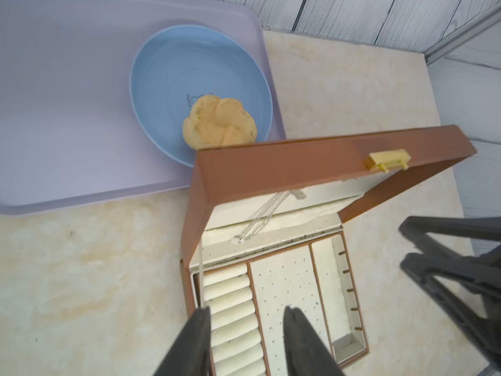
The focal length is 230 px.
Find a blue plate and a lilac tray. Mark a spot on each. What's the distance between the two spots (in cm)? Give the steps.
Blue plate: at (191, 61), depth ≈ 32.9 cm
Lilac tray: at (51, 36), depth ≈ 27.3 cm
Gap in the image plane ≈ 15.6 cm
Depth gap = 32.9 − 27.3 = 5.6 cm
Distance = √(gap in the image plane² + depth gap²) = √(15.6² + 5.6²) = 16.6 cm
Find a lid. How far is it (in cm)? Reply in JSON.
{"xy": [324, 175], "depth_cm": 12.8}
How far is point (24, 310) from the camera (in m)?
0.231
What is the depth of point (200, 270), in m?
0.219
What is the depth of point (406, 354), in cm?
41.3
